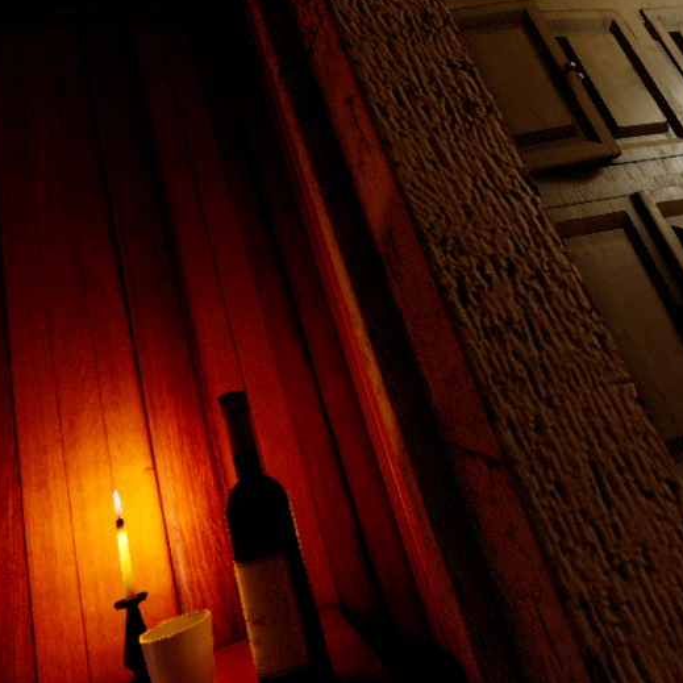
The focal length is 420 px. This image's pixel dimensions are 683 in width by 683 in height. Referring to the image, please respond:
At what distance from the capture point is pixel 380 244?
0.70 meters

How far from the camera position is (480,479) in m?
0.56

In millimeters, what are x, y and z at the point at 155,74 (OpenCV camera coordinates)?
(-641, -919, 1436)

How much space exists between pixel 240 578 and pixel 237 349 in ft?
2.17

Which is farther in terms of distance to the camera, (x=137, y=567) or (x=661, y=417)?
(x=137, y=567)

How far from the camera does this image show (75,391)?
104cm

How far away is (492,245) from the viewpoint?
24.0 inches

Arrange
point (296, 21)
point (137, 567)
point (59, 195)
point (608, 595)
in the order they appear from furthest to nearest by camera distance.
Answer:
point (59, 195) > point (137, 567) > point (296, 21) > point (608, 595)

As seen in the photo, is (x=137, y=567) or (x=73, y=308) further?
(x=73, y=308)

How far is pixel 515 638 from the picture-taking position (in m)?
0.56

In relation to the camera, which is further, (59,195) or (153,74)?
(153,74)

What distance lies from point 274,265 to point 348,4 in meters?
0.69

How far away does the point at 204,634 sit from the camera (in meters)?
0.65

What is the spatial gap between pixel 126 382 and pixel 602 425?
1038 mm

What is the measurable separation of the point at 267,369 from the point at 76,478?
0.54m

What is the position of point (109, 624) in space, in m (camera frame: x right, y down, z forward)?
(-0.52, 0.63, 0.90)

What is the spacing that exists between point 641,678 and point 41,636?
1085mm

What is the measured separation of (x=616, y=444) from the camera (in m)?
0.54

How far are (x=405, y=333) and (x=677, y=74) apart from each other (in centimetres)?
113

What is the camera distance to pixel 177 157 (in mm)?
1342

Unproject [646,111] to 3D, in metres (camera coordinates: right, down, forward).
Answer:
(0.73, -0.55, 1.06)

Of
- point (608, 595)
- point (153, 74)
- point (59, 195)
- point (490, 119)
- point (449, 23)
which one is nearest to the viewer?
point (608, 595)

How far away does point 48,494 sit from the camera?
0.95m
